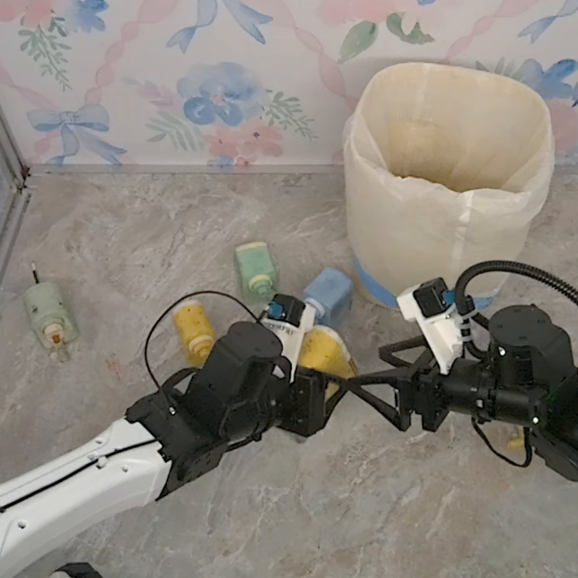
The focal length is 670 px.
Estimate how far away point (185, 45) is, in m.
1.069
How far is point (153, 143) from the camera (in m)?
1.218
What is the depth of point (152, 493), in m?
0.569
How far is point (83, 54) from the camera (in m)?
1.077
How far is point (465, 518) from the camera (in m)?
0.849
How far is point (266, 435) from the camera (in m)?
0.710
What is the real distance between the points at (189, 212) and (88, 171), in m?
0.224
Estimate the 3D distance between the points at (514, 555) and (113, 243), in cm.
75.5
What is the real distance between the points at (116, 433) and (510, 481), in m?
0.551
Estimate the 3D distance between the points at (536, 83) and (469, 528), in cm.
70.9
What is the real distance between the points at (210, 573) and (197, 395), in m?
0.303
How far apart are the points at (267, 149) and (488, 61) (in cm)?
41.2
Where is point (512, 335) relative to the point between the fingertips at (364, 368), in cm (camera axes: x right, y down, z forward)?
12.1, -6.0, -15.1
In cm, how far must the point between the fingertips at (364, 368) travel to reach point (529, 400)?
20.2
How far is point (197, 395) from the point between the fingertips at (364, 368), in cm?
21.2
